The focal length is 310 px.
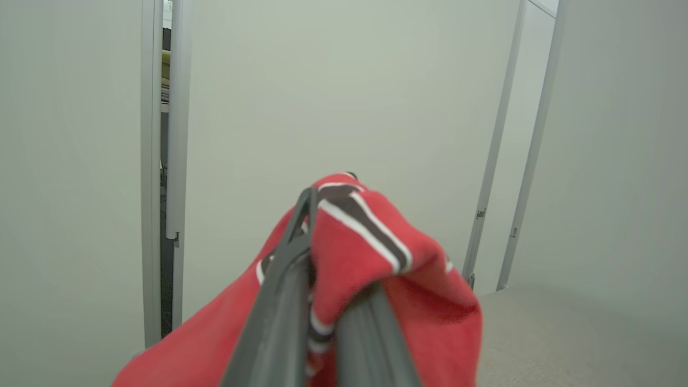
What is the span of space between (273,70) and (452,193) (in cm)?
75.6

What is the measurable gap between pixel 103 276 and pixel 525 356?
32.27 inches

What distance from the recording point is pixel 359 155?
0.811 m

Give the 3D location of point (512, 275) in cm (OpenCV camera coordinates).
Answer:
(63.5, 31.0, 119.4)

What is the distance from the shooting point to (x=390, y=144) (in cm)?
86.1

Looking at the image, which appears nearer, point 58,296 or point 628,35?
point 58,296

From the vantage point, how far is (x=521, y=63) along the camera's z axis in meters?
1.039

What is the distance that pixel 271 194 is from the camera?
69.8 cm

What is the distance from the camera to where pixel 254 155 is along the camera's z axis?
0.648 metres

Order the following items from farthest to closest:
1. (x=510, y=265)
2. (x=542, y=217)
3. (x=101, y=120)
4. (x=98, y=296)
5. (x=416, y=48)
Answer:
1. (x=510, y=265)
2. (x=542, y=217)
3. (x=416, y=48)
4. (x=98, y=296)
5. (x=101, y=120)

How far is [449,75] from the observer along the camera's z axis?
91.3cm

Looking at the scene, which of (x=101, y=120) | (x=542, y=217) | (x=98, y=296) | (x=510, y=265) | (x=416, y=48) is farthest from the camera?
(x=510, y=265)

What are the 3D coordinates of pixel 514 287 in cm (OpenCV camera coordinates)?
(50.2, 27.9, 93.3)

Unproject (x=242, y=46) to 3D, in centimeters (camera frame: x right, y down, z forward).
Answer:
(-19.7, -28.7, 57.0)

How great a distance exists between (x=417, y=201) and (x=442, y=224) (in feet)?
0.597

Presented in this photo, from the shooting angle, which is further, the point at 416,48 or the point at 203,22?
the point at 416,48

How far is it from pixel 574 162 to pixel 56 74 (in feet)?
4.256

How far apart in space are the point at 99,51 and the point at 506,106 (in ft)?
3.802

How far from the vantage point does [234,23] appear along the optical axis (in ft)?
1.802

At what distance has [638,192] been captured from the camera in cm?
84.4

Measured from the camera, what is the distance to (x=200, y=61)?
538 millimetres

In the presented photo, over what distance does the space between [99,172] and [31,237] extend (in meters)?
0.152

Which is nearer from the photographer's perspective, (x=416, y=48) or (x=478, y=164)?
(x=416, y=48)
